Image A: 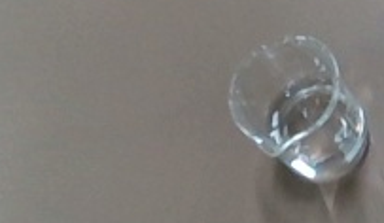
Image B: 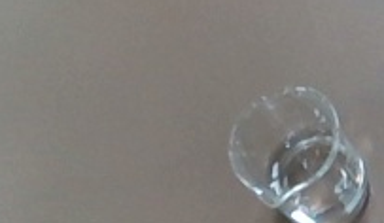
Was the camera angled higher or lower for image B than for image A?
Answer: higher
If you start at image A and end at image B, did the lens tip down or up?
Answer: up
